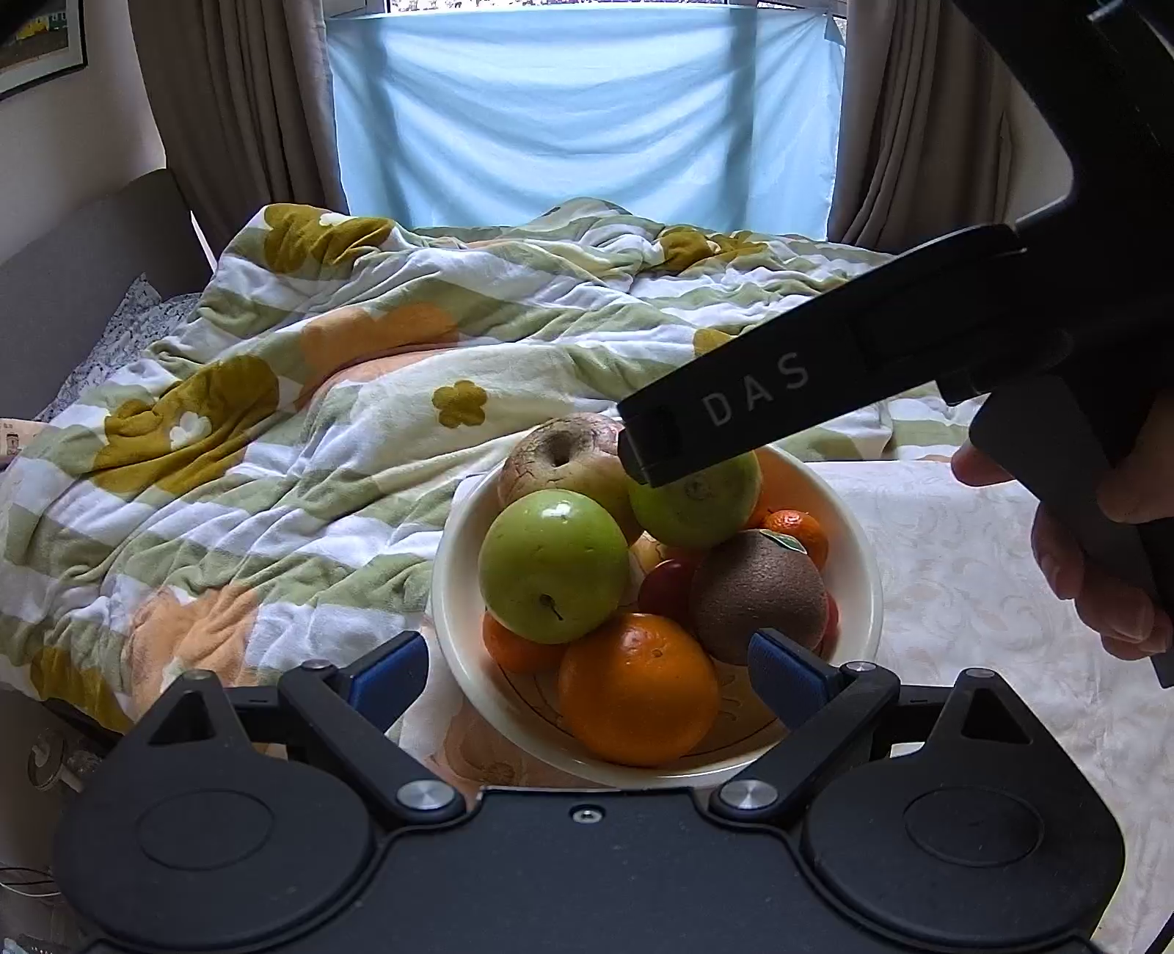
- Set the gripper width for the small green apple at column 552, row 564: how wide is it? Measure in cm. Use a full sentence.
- The real width of the small green apple at column 552, row 564 is roughly 5.0 cm.
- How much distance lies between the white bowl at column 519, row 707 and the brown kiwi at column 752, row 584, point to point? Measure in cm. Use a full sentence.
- The segment joining the white bowl at column 519, row 707 and the brown kiwi at column 752, row 584 has a length of 9.5 cm.
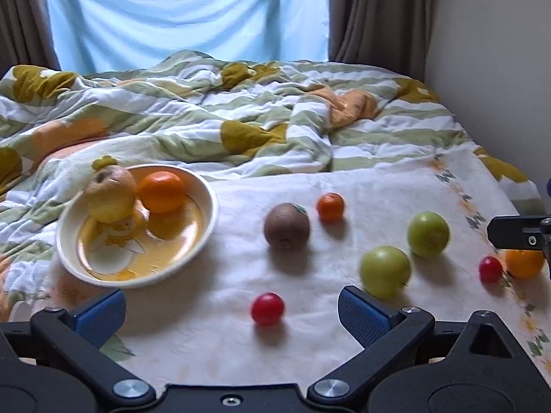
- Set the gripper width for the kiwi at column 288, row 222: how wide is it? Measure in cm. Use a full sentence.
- The real width of the kiwi at column 288, row 222 is roughly 4.8 cm.
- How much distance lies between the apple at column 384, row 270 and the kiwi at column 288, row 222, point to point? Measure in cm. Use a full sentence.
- The segment joining the apple at column 384, row 270 and the kiwi at column 288, row 222 has a length of 11.1 cm.
